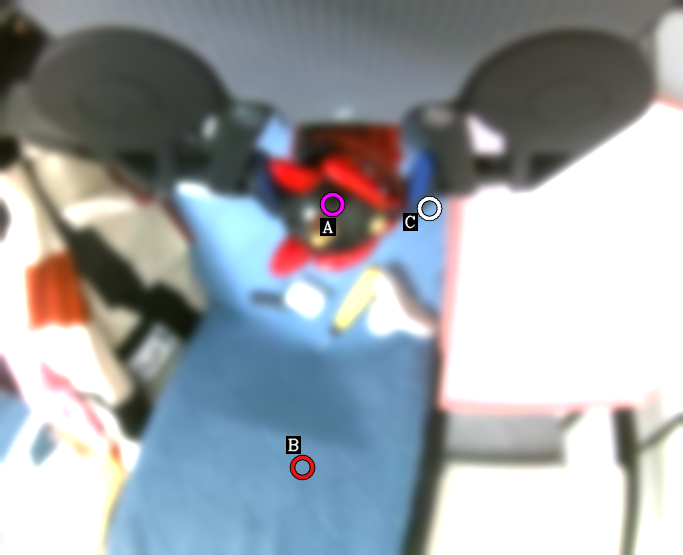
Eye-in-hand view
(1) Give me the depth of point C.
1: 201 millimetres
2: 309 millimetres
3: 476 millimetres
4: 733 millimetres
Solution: 2
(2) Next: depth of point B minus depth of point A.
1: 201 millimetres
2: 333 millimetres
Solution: 1
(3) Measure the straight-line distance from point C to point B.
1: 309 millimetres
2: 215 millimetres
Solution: 1
